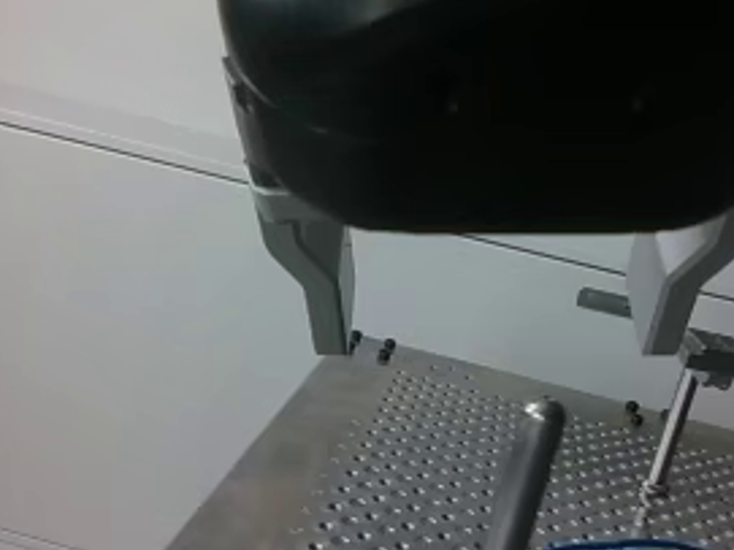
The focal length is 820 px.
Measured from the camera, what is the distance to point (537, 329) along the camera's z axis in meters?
1.15

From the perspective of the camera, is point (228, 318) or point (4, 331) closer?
point (228, 318)

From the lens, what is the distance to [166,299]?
1.24 meters

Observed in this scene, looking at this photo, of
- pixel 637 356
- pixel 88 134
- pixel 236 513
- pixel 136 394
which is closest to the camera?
pixel 236 513

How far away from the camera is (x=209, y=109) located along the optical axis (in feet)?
4.36

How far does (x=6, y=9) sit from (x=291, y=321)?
68.8cm

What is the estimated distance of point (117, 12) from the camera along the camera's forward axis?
4.373ft

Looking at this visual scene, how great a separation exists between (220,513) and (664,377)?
867 millimetres

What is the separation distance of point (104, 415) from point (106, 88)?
517mm

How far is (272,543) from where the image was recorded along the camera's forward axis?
39.8 cm

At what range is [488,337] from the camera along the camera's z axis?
46.10 inches

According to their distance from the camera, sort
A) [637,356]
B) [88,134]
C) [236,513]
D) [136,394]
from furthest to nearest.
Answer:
1. [136,394]
2. [88,134]
3. [637,356]
4. [236,513]

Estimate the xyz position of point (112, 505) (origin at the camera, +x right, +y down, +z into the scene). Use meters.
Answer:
(-0.406, 0.369, 1.353)

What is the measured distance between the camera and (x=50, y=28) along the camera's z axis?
1.36 m

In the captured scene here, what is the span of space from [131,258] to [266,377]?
0.861 feet

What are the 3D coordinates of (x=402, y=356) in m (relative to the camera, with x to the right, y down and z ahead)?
(0.029, 0.068, 0.685)

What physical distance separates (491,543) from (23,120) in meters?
1.17

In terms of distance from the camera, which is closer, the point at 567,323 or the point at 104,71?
the point at 567,323

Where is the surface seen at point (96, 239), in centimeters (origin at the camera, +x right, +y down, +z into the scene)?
(-39.3, -5.1, 124.2)

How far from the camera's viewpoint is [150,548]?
4.459 ft

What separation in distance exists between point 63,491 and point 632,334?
0.93 m

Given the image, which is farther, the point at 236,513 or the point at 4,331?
the point at 4,331

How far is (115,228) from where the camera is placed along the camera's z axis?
4.041 ft
